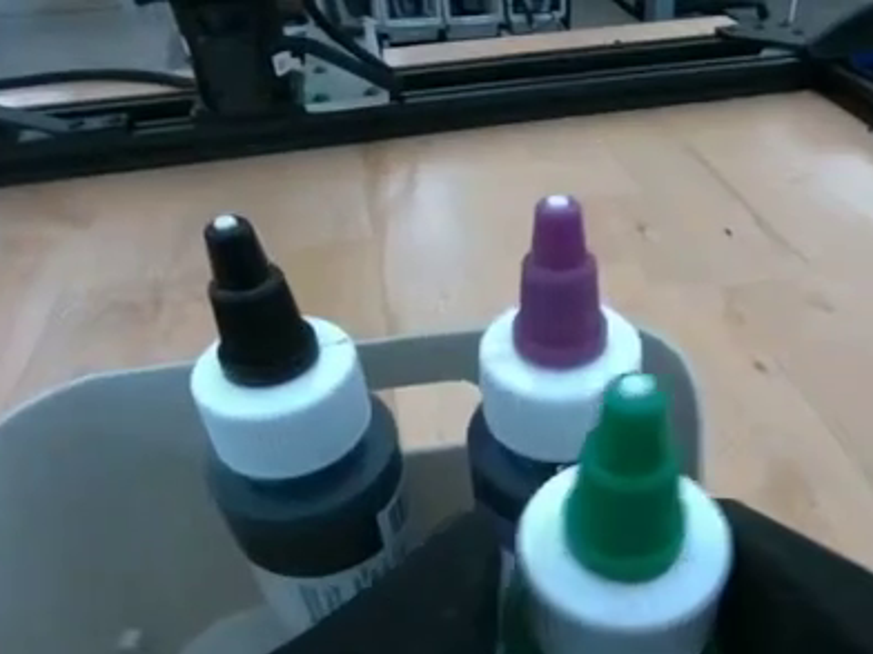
**For a grab at the centre of this view, which way should the robot correct to get the black-tipped bottle at (283, 446), right or left?**
Left.

**If objects were handed over in order from the top of the image to the bottom, which of the black-tipped bottle at (283, 446) or the green-tipped bottle at (615, 581) would be handed over first?**
The black-tipped bottle.

**To put the purple-tipped bottle at (551, 365) on the opposite side of the black-tipped bottle at (283, 446) in the camera's view, should it be moved left or right?**
Left.

**Cropping slivers off the image's upper edge, which object is lost sooner, the green-tipped bottle at (615, 581) or the purple-tipped bottle at (551, 365)?**
The purple-tipped bottle.

**Tapping the green-tipped bottle at (615, 581) on its left edge sends it which way, away from the centre or toward the centre of the image?**
Away from the centre.

